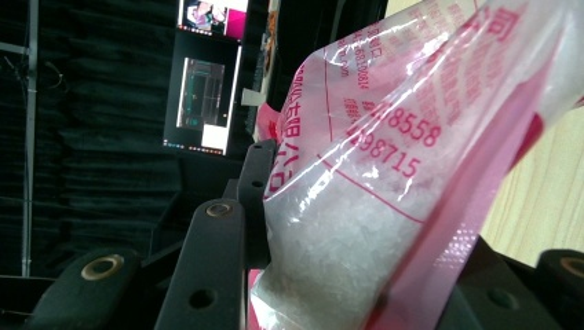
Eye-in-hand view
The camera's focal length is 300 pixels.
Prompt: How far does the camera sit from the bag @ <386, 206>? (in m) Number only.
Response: 0.06

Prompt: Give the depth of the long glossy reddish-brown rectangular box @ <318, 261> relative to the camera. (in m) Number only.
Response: Long glossy reddish-brown rectangular box not visible

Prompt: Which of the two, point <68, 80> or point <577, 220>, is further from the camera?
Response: point <68, 80>

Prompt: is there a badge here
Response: Nope

